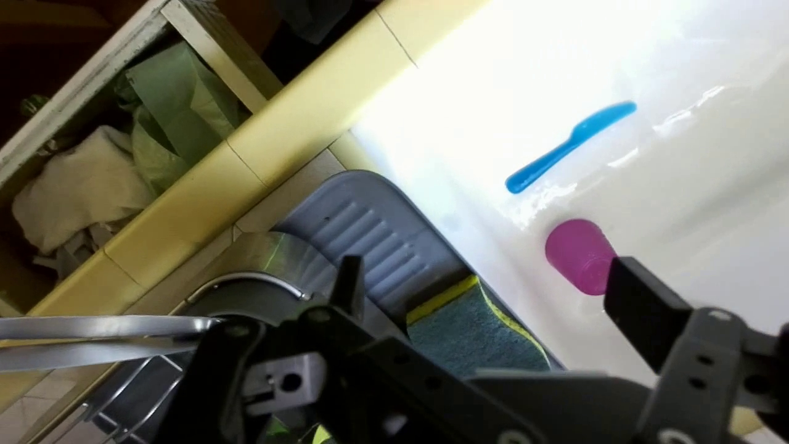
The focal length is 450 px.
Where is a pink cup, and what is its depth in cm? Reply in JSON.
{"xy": [579, 253], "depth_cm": 52.8}
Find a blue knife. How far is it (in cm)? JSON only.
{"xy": [570, 146], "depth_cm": 54.5}
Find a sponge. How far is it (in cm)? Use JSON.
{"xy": [471, 336], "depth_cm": 35.8}
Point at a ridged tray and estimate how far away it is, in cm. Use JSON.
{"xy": [363, 235], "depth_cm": 35.0}
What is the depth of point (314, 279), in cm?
30.9
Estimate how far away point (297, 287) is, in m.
0.28
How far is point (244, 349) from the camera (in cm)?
10.0
